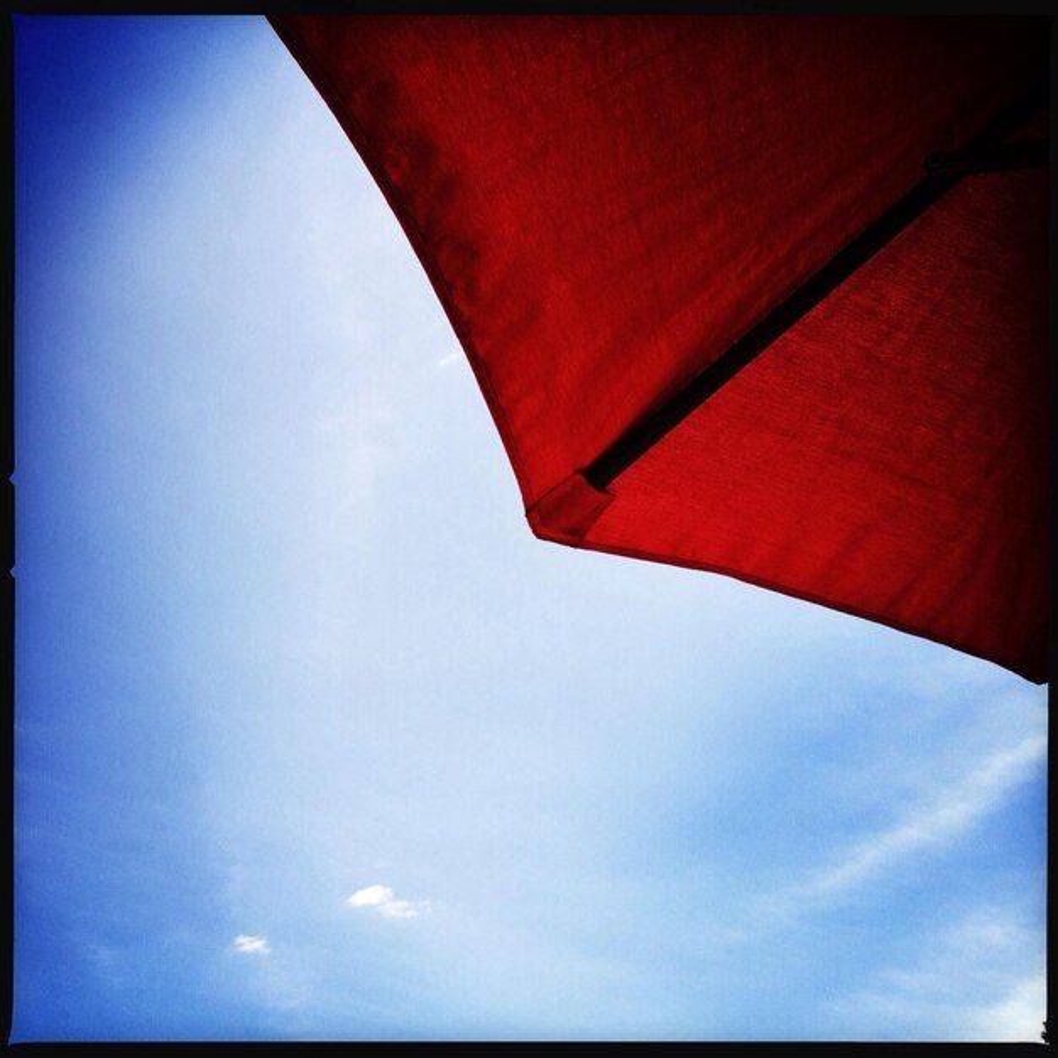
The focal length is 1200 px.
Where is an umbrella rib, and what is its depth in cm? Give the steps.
Position in the image: (815, 288)
Edges: (588, 480), (1045, 92)
Size in the image = √((1045 - 588)² + (480 - 92)²) = 599 px
Actual size ≈ 75.0 cm
Depth = focal length · actual size / size in the image = 1200 · 75.0 / 599 = 150.3 cm
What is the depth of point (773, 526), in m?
1.653
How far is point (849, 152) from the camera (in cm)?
145.2
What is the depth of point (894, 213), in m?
1.496
